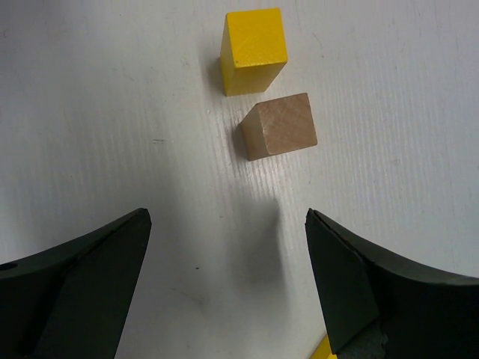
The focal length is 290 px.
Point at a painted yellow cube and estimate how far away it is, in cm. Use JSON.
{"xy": [253, 56], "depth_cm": 12.7}
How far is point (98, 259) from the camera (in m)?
0.096
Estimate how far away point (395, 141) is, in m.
0.192
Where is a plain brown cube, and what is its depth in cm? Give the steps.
Position in the image: (278, 126)
Opposite edges: (271, 100), (283, 153)
Apparent size = sqrt((283 - 271)^2 + (153 - 100)^2) = 54 px
Actual size ≈ 2.4 cm
Depth = focal length * actual size / apparent size = 290 * 2.4 / 54 = 12.9 cm
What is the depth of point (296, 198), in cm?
18.4
